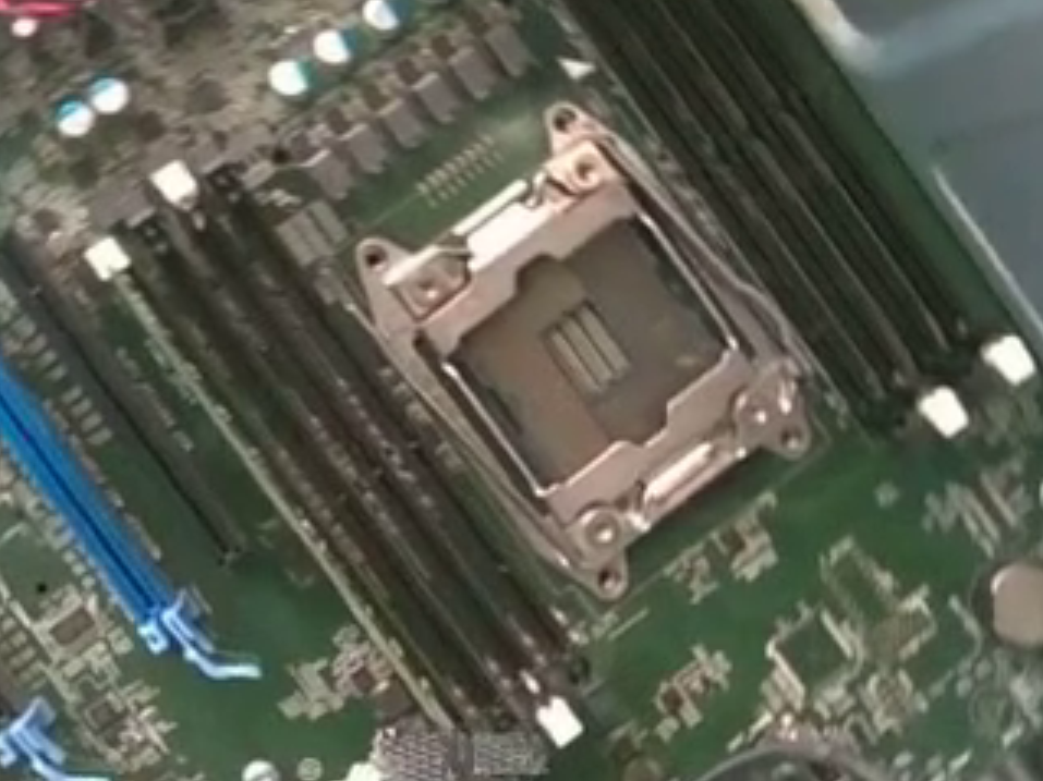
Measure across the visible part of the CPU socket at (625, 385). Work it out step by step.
Physical size ~ 8.2 cm
Endpoints: (489, 207), (701, 485)
Apparent size = sqrt((701 - 489)**2 + (485 - 207)**2) = 350 px
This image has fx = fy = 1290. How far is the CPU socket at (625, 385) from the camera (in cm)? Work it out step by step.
Depth = focal length * physical size / apparent size = 1290 * 8.2 / 350 = 30.2 cm
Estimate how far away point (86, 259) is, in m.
0.297
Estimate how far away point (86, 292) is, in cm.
29.8
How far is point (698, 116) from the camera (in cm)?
31.0
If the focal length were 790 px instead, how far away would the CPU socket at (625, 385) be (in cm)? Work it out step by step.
Depth = focal length * physical size / apparent size = 790 * 8.2 / 350 = 18.5 cm
